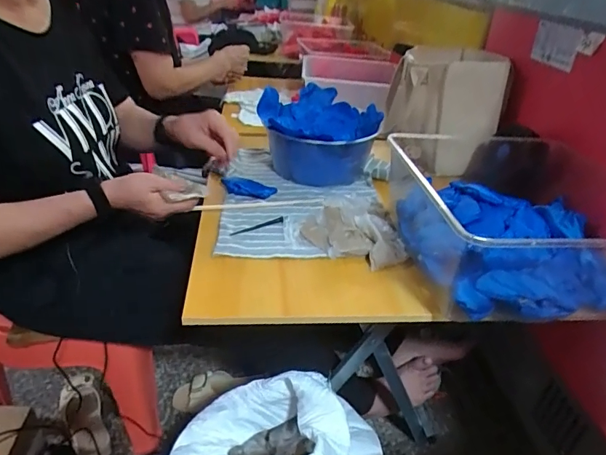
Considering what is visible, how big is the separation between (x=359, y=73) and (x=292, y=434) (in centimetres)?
163.4

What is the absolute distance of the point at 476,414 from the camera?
1.135 metres

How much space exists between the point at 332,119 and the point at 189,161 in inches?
13.46

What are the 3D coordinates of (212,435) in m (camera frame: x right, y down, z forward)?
(-0.149, 0.342, 0.726)

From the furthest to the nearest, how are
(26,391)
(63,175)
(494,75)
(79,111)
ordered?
(26,391) → (494,75) → (79,111) → (63,175)

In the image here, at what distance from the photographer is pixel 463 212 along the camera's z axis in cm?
67.3

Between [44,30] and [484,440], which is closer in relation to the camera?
[44,30]

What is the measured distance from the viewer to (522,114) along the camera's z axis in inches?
41.86

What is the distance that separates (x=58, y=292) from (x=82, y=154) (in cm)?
25.6

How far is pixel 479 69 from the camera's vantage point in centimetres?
100.6

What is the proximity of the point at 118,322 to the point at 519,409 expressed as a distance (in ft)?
3.207

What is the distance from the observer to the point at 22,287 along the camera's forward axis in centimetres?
69.9

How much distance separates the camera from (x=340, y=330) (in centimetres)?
103.4

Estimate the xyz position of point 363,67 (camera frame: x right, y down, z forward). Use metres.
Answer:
(0.269, -0.715, 1.971)

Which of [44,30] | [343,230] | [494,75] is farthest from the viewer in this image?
[494,75]

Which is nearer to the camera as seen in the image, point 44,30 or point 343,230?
point 343,230

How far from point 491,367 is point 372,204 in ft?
2.190

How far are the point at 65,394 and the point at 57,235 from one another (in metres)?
0.583

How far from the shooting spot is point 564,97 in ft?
3.074

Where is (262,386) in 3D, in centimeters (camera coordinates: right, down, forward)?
(-6.6, 26.4, 73.2)

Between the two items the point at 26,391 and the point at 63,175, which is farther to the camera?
the point at 26,391

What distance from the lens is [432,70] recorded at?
3.456 feet

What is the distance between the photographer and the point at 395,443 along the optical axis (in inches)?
39.91
